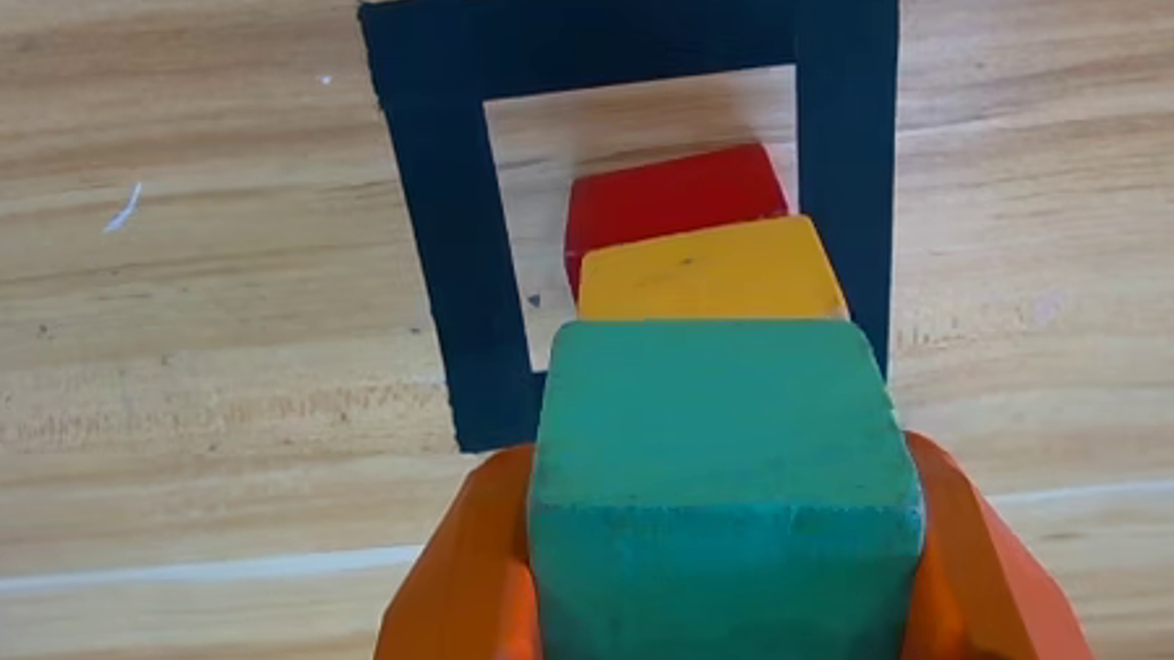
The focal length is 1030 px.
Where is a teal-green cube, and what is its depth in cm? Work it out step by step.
Pixel: (723, 494)
Edge pixels: (530, 532), (922, 532)
Apparent size = 922 - 530 = 392 px
Real size ≈ 4.1 cm
Distance = focal length · real size / apparent size = 1030 · 4.1 / 392 = 10.8 cm
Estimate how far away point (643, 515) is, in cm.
10.8
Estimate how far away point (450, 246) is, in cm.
22.1
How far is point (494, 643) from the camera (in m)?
0.10
